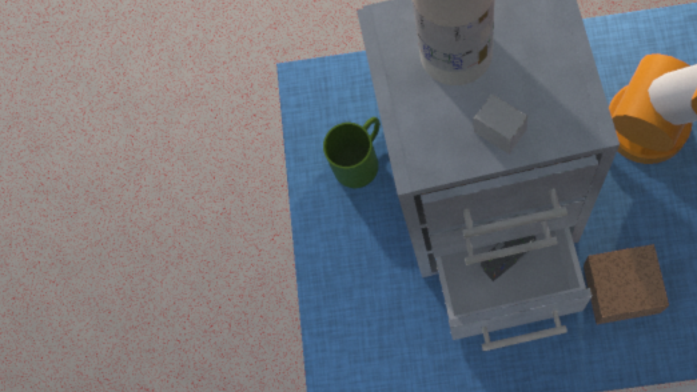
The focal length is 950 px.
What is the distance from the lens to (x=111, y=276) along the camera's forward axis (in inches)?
92.73

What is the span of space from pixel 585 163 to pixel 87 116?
5.524ft

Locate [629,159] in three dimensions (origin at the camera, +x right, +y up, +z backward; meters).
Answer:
(0.468, 0.061, -1.560)

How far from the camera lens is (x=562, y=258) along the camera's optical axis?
4.942 ft

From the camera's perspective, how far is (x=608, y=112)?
1.096 metres

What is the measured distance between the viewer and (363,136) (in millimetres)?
1570

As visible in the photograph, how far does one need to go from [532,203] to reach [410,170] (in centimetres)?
19.4

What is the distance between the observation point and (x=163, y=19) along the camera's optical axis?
2.539m

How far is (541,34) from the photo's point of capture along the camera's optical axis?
113.5 centimetres

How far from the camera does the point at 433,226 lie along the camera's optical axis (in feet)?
3.994

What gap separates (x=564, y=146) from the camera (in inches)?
42.99

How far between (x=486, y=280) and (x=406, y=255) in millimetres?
141

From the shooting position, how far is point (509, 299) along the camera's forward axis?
1508mm

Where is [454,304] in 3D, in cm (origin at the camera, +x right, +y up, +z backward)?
(17.1, -17.4, -151.7)

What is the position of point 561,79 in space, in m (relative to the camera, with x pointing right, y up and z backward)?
(0.252, 0.138, -1.115)
